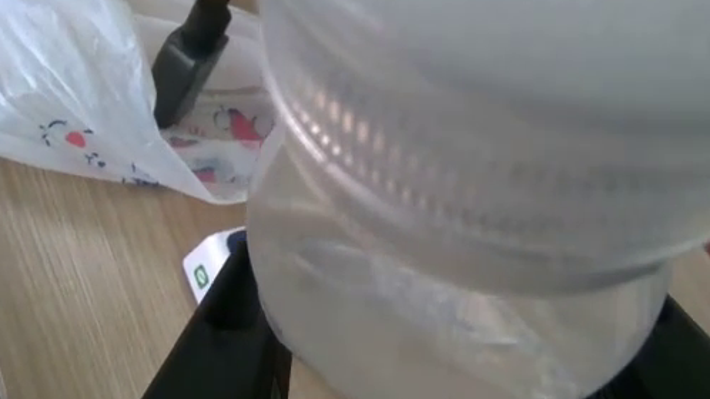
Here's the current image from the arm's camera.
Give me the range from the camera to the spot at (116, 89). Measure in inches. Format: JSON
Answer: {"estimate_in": 13.8}
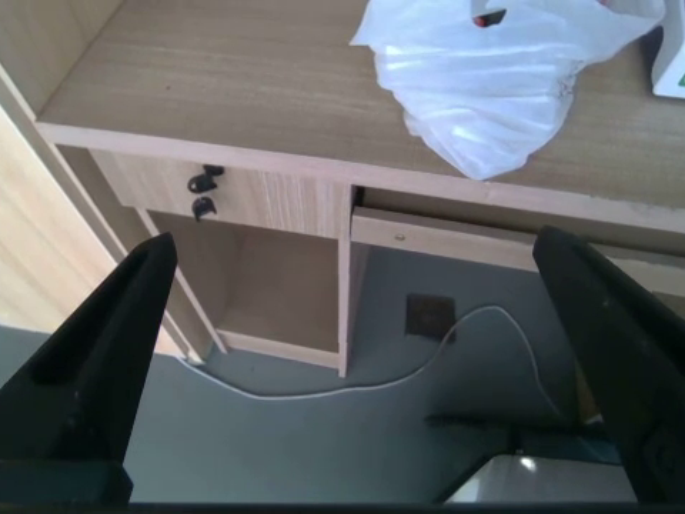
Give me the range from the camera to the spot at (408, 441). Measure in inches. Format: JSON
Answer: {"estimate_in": 39.3}
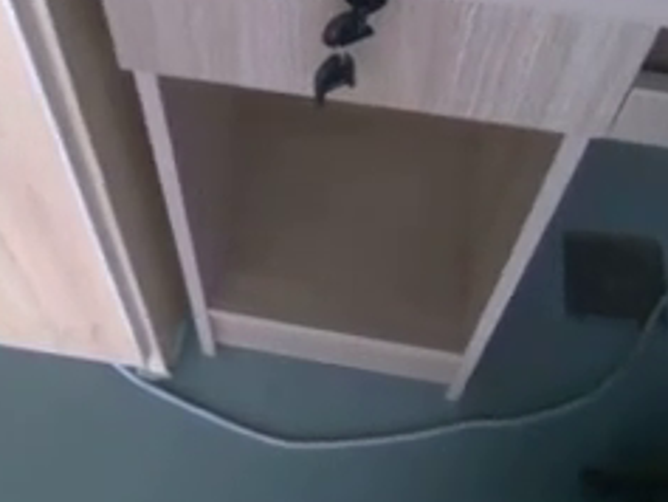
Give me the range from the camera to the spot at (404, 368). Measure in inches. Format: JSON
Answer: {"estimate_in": 41.2}
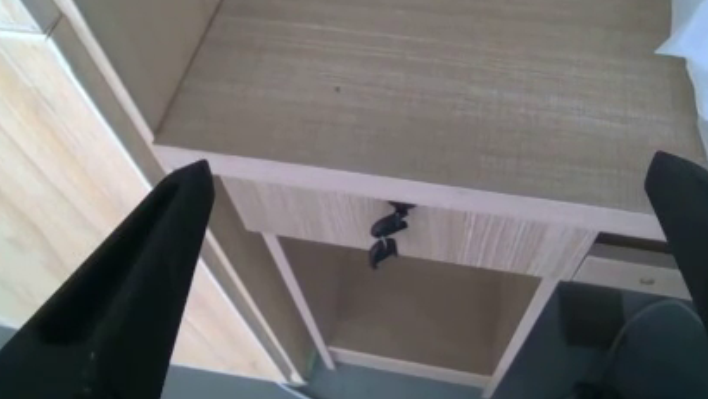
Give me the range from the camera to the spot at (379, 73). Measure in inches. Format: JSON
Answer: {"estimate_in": 16.9}
